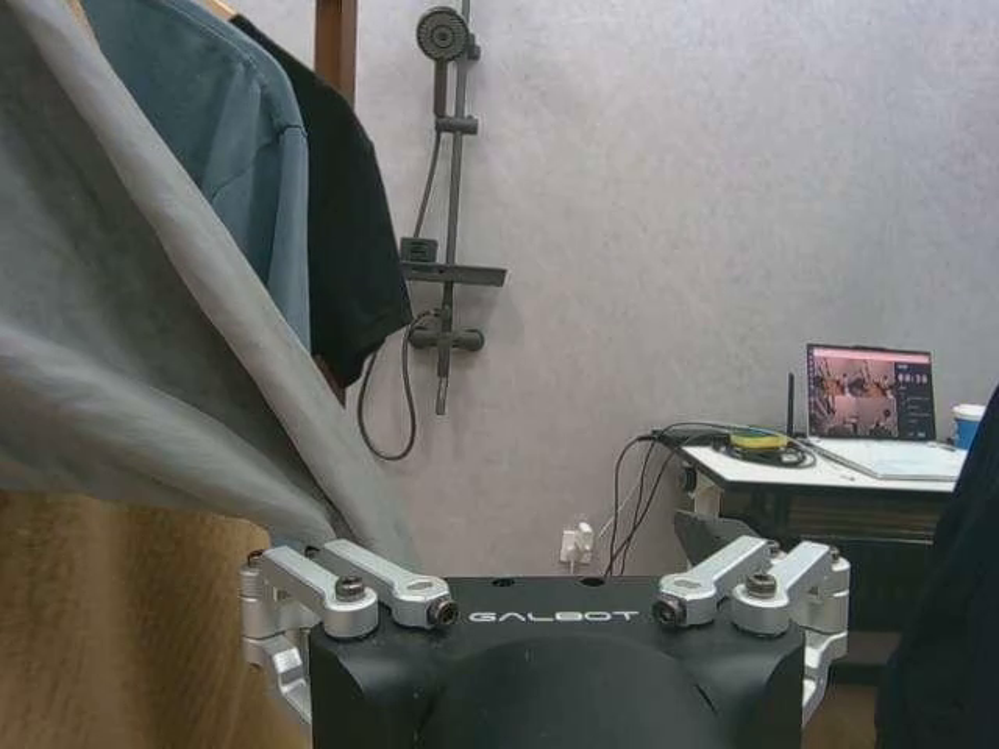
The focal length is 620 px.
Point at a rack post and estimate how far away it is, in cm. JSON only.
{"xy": [336, 38], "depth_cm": 71.7}
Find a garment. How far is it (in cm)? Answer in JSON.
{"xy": [351, 234], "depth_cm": 47.3}
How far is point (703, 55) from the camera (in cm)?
152.8
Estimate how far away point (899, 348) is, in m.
1.650
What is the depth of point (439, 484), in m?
1.631
